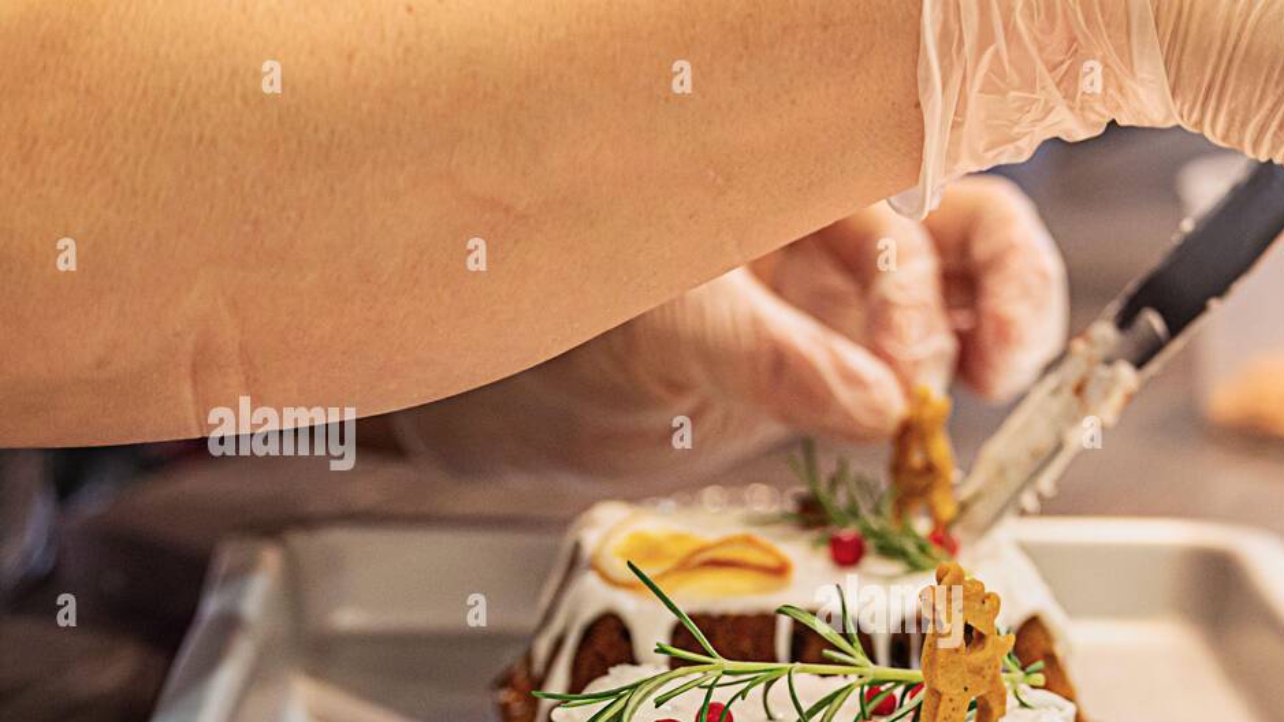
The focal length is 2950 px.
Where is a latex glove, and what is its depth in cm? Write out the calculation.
Pixel: (780, 349)
Endpoints: (410, 450), (1056, 263)
Apparent span = √((1056 - 410)² + (450 - 263)²) = 673 px
True span ≈ 16.4 cm
Distance from the camera = focal length · true span / apparent span = 2950 · 16.4 / 673 = 71.9 cm
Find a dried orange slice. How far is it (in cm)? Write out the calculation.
Pixel: (691, 558)
Endpoints: (598, 547), (789, 570)
Apparent span = √((789 - 598)² + (570 - 547)²) = 192 px
True span ≈ 4.2 cm
Distance from the camera = focal length · true span / apparent span = 2950 · 4.2 / 192 = 64.5 cm
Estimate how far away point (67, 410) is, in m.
0.533
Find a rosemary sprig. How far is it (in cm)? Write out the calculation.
Pixel: (759, 681)
Endpoints: (532, 695), (1041, 667)
Apparent span = √((1041 - 532)² + (695 - 667)²) = 510 px
True span ≈ 9.5 cm
Distance from the camera = focal length · true span / apparent span = 2950 · 9.5 / 510 = 55.0 cm
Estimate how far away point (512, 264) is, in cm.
52.2
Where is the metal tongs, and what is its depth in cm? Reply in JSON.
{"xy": [1126, 349], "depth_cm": 62.8}
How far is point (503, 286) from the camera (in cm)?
52.4
